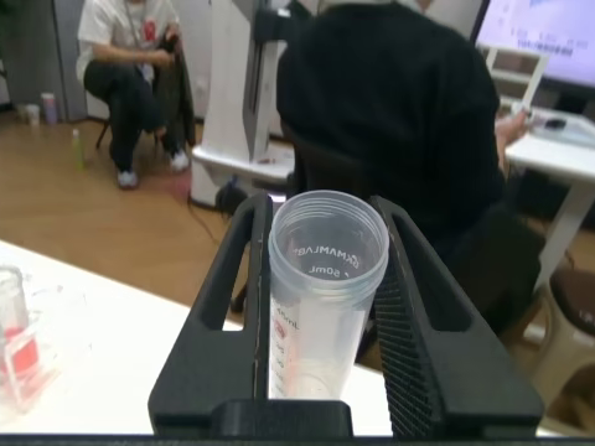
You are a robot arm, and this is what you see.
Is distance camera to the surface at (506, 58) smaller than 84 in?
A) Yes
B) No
A)
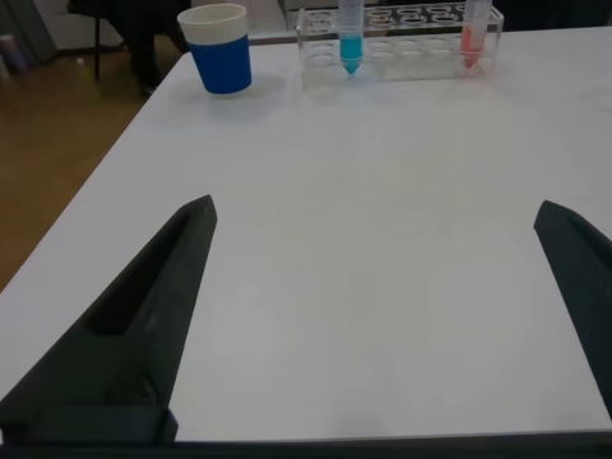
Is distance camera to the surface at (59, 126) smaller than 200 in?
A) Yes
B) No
A)
